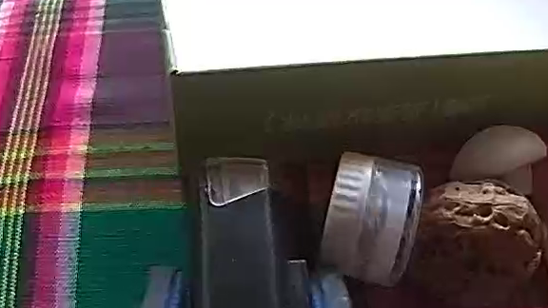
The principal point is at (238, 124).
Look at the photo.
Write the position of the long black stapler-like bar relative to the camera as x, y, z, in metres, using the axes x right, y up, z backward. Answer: (-0.001, -0.030, -0.105)
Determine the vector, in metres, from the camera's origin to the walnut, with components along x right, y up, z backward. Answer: (0.049, -0.023, -0.115)
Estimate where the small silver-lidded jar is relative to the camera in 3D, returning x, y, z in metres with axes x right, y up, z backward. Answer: (0.026, -0.017, -0.116)
